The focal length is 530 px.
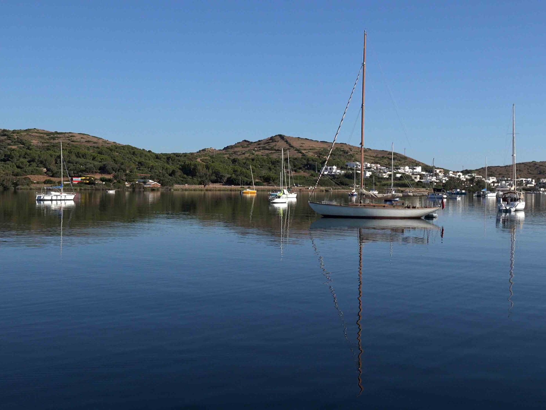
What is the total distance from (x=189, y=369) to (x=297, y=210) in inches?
1996

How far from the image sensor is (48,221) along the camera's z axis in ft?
129

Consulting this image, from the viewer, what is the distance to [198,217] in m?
45.1

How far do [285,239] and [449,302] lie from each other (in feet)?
53.1

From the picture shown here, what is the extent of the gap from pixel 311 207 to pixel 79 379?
1473 inches

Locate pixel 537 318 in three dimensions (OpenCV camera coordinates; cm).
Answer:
(607, 262, 1174)

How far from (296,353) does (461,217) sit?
148 ft

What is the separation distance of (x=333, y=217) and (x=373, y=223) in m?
5.60

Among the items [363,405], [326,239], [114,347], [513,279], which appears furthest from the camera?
[326,239]

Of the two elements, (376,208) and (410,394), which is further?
(376,208)

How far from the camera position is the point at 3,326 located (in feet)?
36.9

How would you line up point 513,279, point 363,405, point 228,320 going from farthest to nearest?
point 513,279
point 228,320
point 363,405

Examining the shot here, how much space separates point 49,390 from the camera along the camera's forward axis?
7.92 meters

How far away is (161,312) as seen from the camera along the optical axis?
12.4 meters

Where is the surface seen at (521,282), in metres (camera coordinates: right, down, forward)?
(7.91, 2.45, 16.29)

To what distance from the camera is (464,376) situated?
8.24m

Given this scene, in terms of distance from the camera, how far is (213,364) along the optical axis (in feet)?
29.1

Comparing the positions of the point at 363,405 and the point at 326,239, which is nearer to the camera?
the point at 363,405

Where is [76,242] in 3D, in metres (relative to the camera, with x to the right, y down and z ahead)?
(-9.64, 1.83, 26.65)

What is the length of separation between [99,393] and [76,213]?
44208mm

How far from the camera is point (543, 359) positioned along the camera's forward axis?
29.6ft

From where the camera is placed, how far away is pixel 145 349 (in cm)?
967

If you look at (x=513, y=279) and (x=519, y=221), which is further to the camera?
(x=519, y=221)
